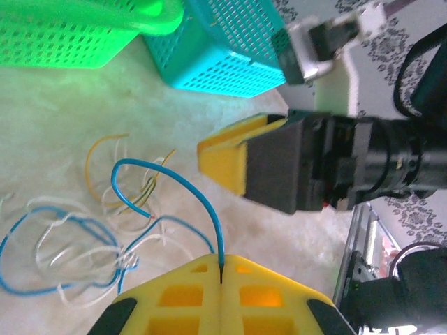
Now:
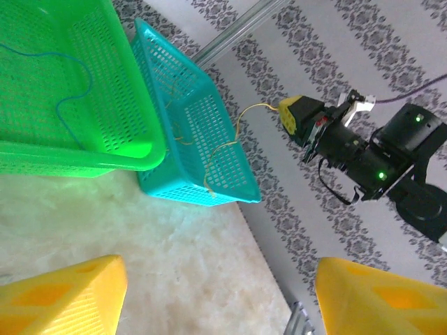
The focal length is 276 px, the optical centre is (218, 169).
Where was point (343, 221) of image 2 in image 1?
hidden
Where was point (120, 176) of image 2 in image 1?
[134, 66]
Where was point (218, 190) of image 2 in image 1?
[263, 62]
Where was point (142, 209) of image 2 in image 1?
[171, 105]
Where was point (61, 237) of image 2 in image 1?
[75, 144]
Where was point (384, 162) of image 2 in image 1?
moved
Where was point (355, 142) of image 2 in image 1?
moved
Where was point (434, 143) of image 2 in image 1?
moved
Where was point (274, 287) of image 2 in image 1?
hidden
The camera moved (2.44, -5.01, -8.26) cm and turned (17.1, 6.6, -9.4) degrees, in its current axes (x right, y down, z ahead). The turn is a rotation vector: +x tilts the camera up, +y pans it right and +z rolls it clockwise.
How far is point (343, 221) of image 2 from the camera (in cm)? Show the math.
Match in image 1: hidden, so can't triangulate
Estimated depth ≈ 67.2 cm
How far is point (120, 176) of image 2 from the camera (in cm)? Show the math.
Match in image 1: (134, 66)
Lens distortion: small
With the camera's turn undone = (134, 66) rotated by (-17.1, -6.6, 9.4) degrees = (116, 136)
Disparity in y = 136 - 176 = -40 px
Pixels from centre = 136 - 169 = -33 px
Depth = (focal length * move down - pixels from centre * move ahead) / disparity = (276 * (-5.01) - (-33) * (-8.26)) / (-40) = (-1382.76 - 272.58) / (-40) = -1655.34 / (-40) = 41.4 cm
